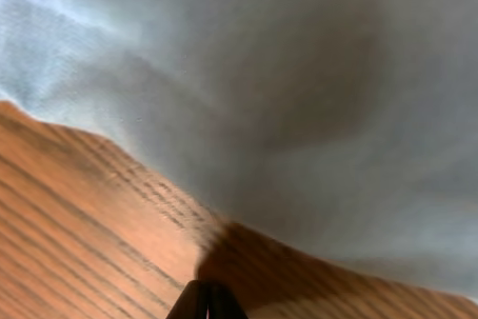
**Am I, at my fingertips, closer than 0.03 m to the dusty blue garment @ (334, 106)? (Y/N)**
N.

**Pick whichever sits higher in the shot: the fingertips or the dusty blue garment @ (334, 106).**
The dusty blue garment @ (334, 106).

